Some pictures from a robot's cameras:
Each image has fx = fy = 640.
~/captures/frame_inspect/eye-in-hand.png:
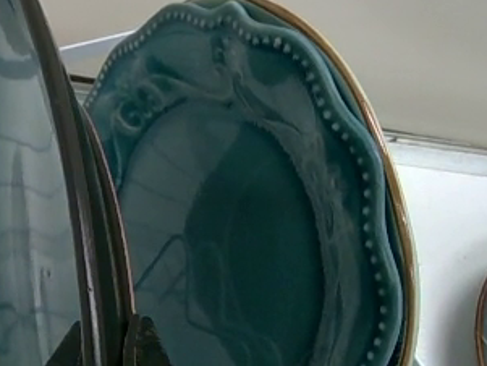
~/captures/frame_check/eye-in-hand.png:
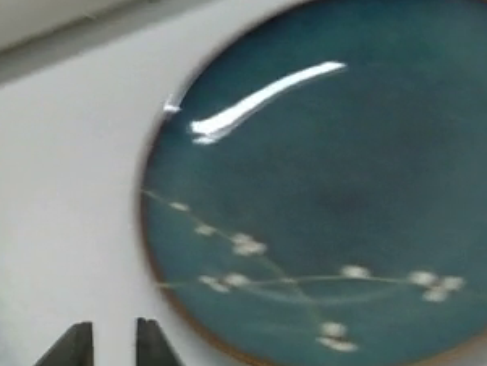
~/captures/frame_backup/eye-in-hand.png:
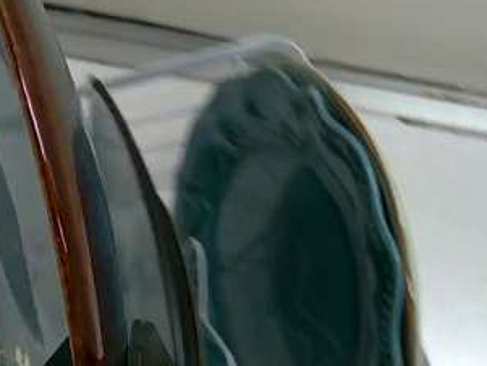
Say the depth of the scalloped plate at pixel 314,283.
Somewhere near 11.5 inches.
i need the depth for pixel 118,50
It's about 20.2 inches away.
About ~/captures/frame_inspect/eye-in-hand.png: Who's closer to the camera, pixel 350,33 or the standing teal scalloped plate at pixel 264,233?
Closer: the standing teal scalloped plate at pixel 264,233
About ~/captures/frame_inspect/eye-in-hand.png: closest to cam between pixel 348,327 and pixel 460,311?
Going with pixel 348,327.
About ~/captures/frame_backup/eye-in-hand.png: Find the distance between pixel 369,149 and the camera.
The depth is 9.5 inches.
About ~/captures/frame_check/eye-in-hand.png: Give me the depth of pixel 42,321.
14.3 inches.
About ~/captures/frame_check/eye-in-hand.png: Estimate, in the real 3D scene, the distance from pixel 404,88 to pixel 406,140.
About 1.2 inches, straight-line.
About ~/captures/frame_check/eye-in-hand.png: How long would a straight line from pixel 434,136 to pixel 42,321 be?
About 9.3 inches apart.
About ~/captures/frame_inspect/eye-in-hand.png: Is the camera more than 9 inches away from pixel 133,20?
yes
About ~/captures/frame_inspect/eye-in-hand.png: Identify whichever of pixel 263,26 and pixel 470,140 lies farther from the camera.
That's pixel 470,140.
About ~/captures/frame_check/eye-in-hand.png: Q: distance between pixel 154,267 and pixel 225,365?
Roughly 2.4 inches.
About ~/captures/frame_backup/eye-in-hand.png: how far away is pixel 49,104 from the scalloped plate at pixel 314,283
8.2 inches or so.
